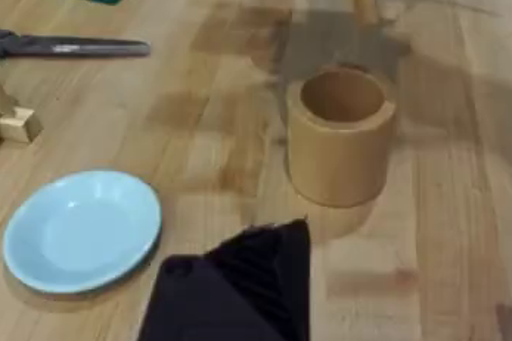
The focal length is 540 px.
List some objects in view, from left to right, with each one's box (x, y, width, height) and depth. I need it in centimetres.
light blue plate: [3, 171, 158, 123], 28.4 cm
wooden cup: [288, 66, 109, 142], 31.2 cm

